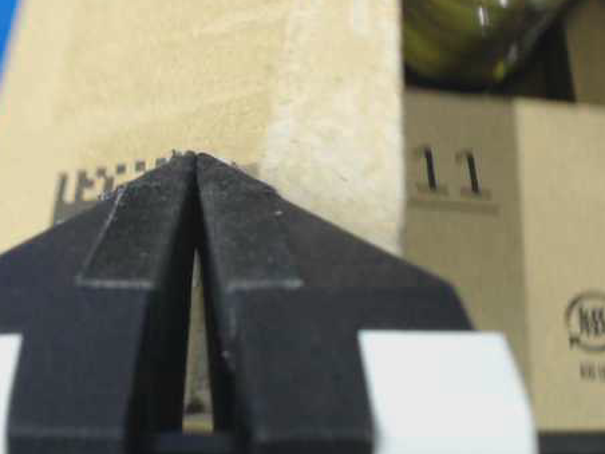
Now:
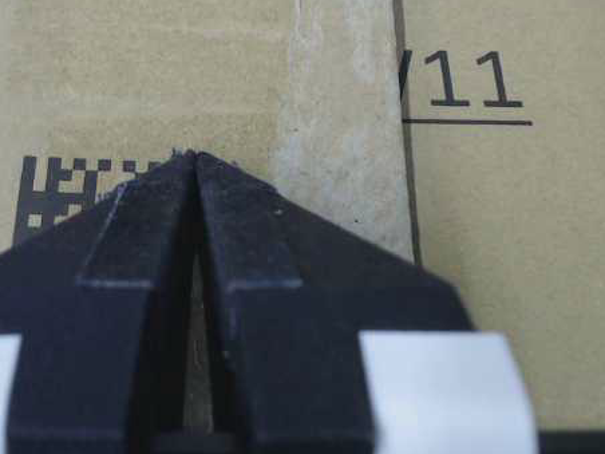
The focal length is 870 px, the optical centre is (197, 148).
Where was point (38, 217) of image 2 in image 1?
hidden
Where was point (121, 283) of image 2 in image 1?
on the gripper
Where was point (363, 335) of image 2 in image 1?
on the gripper
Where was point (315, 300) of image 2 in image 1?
on the gripper
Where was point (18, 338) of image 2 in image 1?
on the gripper
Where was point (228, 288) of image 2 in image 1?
on the gripper
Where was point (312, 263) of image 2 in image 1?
on the gripper
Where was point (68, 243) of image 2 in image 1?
on the gripper
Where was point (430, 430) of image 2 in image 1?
on the gripper
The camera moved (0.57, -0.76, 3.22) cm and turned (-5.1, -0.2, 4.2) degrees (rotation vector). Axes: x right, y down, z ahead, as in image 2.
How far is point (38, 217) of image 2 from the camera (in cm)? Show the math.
In image 1: hidden, so can't triangulate
Depth by eye ≈ 15.3 cm
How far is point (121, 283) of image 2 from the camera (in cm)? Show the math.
In image 1: it moves with the camera, so can't triangulate
Depth by eye ≈ 10.1 cm
